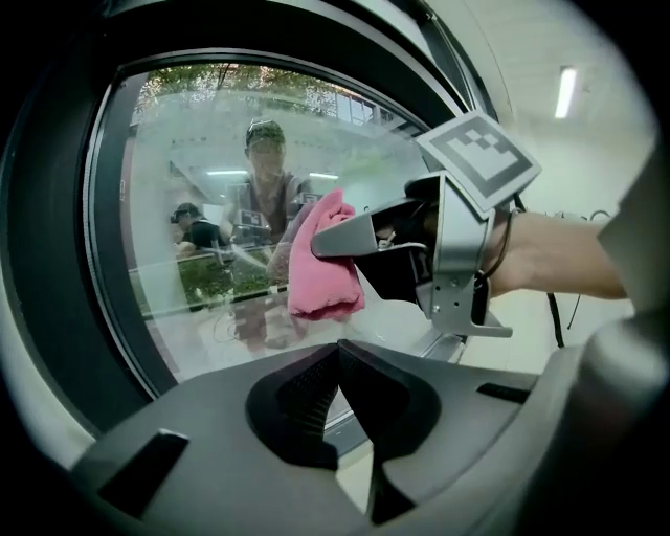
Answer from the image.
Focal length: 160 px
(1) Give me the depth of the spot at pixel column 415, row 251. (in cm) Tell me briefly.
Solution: About 12.3 cm.
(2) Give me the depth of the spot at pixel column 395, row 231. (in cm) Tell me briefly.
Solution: About 12.2 cm.
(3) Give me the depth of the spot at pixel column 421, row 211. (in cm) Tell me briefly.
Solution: About 11.3 cm.
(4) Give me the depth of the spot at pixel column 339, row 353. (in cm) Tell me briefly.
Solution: About 7.7 cm.
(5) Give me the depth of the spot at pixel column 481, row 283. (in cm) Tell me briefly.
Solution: About 10.3 cm.
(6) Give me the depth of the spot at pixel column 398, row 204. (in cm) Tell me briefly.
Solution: About 11.4 cm.
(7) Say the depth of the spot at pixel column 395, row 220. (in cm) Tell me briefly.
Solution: Its depth is about 12.1 cm.
